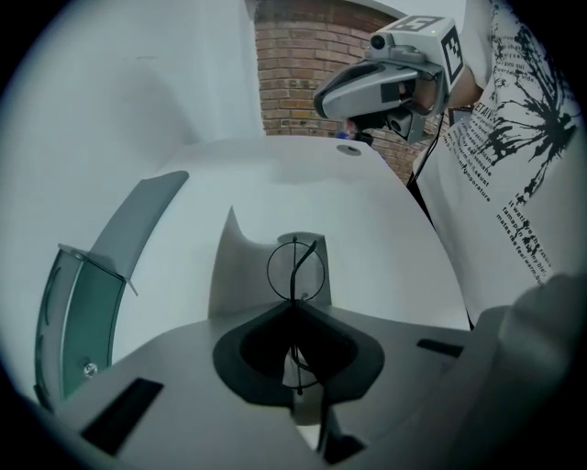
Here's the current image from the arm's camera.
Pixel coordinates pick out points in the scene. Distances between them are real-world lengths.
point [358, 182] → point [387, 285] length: 20.0 cm.
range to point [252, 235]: 17.2 cm.
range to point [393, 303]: 12.5 cm.
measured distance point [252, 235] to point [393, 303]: 18.6 cm.
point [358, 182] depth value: 25.2 cm.
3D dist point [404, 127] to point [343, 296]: 23.3 cm.
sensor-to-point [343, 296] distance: 13.1 cm.
